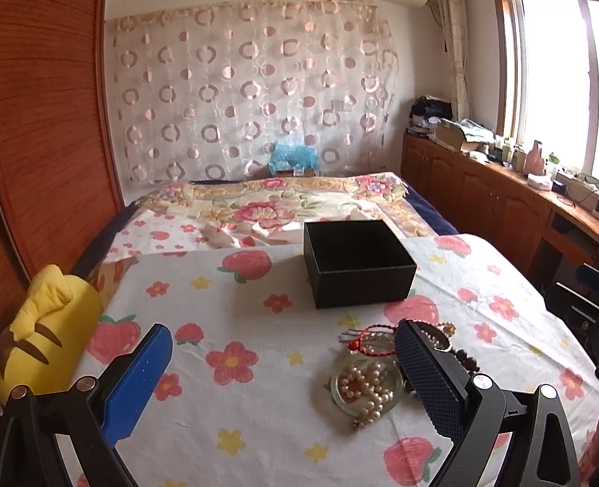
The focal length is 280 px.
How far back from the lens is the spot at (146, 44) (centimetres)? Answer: The camera is 144.1 centimetres from the spot at (146, 44).
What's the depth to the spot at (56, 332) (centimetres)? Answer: Roughly 36.3 centimetres from the viewpoint.
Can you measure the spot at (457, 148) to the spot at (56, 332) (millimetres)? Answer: Just about 2120 millimetres.
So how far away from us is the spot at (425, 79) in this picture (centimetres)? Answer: Close to 193.4 centimetres.
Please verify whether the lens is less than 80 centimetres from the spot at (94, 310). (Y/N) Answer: Y
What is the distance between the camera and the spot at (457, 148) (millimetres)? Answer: The depth is 1561 millimetres.
